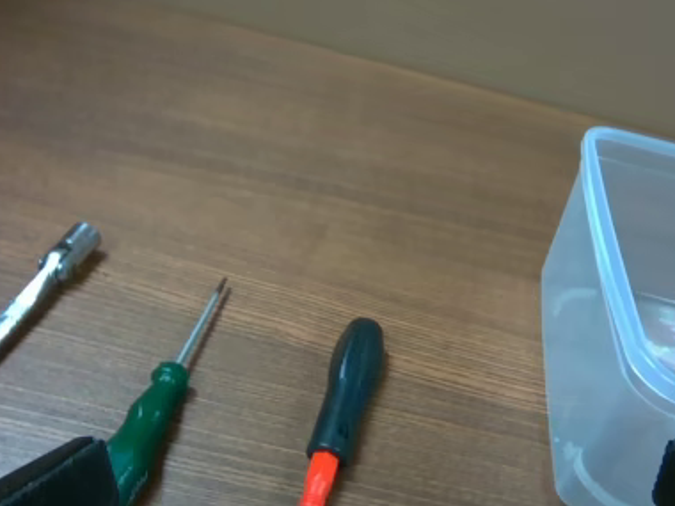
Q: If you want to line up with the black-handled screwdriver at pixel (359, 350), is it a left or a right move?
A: Left
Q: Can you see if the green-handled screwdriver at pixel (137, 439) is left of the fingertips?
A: Yes
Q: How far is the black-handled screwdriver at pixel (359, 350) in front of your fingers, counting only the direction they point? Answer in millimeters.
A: 153 mm
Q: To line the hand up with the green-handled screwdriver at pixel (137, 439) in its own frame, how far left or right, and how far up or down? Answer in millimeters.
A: Left: 96 mm and down: 86 mm
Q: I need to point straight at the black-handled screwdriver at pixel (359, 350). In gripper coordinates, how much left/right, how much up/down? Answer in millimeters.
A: Left: 14 mm and down: 83 mm
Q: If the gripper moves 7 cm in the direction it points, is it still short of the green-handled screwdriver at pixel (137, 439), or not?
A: Yes
